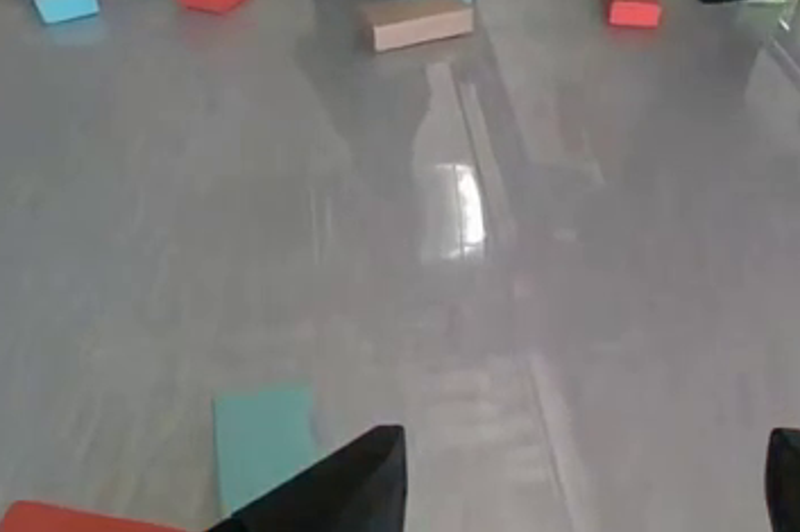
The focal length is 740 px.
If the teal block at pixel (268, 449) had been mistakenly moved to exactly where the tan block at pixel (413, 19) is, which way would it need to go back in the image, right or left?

Left

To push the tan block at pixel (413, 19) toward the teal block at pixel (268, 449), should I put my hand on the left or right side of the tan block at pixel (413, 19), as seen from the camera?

Right

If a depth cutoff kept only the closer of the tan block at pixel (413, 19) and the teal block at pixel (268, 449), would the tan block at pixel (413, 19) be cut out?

Yes

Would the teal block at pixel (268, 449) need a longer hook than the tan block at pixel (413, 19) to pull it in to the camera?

No

